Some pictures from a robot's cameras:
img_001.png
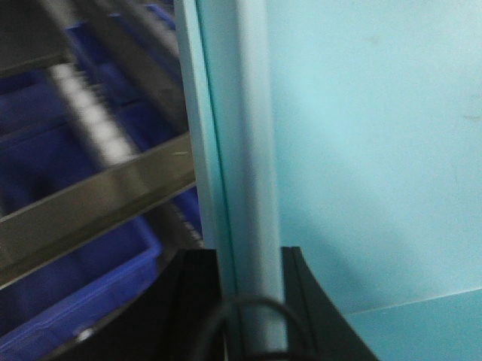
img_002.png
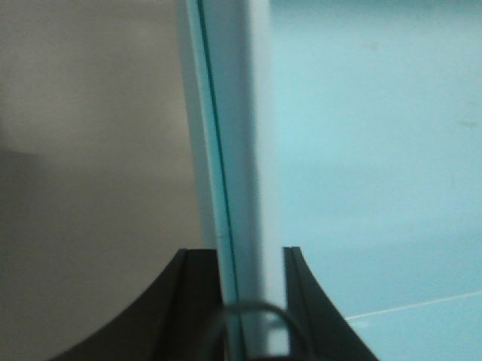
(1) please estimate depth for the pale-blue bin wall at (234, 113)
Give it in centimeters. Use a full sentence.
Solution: Measured from the camera, the pale-blue bin wall at (234, 113) is 8.1 cm away.
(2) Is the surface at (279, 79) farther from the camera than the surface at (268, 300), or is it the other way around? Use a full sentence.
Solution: Of the pair the surface at (279, 79) and the surface at (268, 300), the one farther out is the surface at (279, 79).
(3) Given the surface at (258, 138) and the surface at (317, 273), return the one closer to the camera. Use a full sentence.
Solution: From the camera's viewpoint, the closer of the surface at (258, 138) and the surface at (317, 273) is the surface at (258, 138).
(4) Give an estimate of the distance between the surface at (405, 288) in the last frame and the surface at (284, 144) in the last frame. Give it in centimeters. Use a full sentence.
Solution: The actual distance between the surface at (405, 288) in the last frame and the surface at (284, 144) in the last frame is close to 10.6 cm.
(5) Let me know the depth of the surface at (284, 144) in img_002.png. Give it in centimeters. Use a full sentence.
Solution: As far as I can tell, the surface at (284, 144) in img_002.png is 20.8 cm from the camera.
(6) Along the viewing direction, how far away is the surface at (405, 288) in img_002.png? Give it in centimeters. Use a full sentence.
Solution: As far as I can tell, the surface at (405, 288) in img_002.png is 20.9 cm from the camera.
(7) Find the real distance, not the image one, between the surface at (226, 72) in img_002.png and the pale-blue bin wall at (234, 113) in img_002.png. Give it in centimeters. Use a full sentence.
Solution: Taking depth into account, the surface at (226, 72) in img_002.png and the pale-blue bin wall at (234, 113) in img_002.png are 1.0 cm apart.
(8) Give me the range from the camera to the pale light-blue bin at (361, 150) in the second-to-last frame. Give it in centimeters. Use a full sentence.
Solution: The pale light-blue bin at (361, 150) in the second-to-last frame has a depth from the camera of 16.7 cm.
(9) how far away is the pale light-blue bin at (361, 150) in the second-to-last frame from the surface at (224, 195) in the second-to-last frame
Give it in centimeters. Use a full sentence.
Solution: The distance of the surface at (224, 195) in the second-to-last frame from the pale light-blue bin at (361, 150) in the second-to-last frame is about 10.0 cm.
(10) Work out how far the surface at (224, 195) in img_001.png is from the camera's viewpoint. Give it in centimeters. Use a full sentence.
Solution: The surface at (224, 195) in img_001.png is at a depth of 8.9 cm.
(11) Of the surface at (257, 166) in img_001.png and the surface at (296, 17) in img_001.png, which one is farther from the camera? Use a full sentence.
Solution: Given the surface at (296, 17) in img_001.png and the surface at (257, 166) in img_001.png, the farther one from the lens is the surface at (296, 17) in img_001.png.
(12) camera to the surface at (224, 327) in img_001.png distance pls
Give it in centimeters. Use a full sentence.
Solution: In camera coordinates, the surface at (224, 327) in img_001.png has a depth of 8.2 cm.
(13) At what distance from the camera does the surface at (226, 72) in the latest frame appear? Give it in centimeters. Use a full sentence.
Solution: The estimated depth of the surface at (226, 72) in the latest frame from the camera is 8.3 cm.
